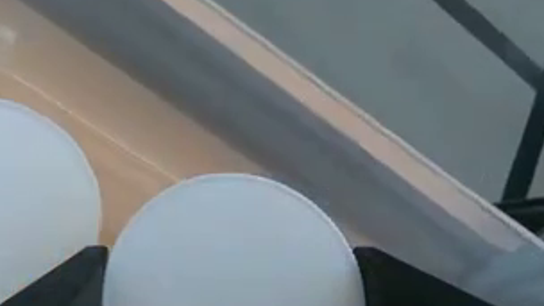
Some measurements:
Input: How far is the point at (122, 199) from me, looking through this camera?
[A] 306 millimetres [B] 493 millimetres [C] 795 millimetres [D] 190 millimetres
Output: D
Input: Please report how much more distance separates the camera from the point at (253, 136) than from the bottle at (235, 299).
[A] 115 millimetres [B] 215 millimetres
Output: A
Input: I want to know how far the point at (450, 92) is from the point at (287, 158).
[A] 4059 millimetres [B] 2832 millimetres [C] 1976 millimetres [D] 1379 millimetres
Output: D
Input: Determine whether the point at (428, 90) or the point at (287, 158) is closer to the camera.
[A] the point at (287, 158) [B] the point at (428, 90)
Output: A
